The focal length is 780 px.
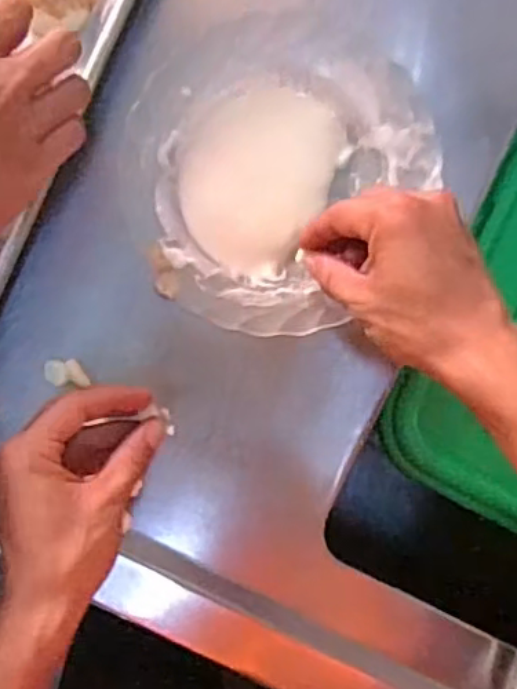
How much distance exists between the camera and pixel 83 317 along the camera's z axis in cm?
49.6

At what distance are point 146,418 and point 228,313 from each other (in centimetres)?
9.1

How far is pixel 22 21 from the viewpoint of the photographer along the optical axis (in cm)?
39.5

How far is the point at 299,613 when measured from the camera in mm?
489

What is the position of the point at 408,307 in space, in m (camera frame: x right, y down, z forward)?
(0.072, -0.016, 0.395)

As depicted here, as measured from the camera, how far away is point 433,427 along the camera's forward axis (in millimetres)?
558

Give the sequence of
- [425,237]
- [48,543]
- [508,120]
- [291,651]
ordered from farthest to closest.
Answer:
[508,120]
[291,651]
[425,237]
[48,543]

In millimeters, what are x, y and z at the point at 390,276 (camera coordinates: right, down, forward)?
(64, -32, 399)

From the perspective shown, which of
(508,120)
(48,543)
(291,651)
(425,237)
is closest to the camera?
(48,543)

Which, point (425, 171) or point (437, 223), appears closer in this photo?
point (437, 223)

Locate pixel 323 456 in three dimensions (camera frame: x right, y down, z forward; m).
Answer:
(0.041, 0.073, 0.502)

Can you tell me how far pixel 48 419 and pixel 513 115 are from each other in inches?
13.97

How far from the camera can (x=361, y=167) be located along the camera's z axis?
1.686ft

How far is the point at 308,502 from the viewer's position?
1.635ft

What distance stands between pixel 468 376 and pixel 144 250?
0.21m

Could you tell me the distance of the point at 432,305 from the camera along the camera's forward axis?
39.2 cm

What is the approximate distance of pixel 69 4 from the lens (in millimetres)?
484

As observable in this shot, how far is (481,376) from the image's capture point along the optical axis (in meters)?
0.38

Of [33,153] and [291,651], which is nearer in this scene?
[33,153]

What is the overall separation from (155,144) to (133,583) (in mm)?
271

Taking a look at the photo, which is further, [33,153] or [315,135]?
[315,135]

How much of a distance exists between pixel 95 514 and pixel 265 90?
0.28m

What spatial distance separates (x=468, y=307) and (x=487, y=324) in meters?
0.01
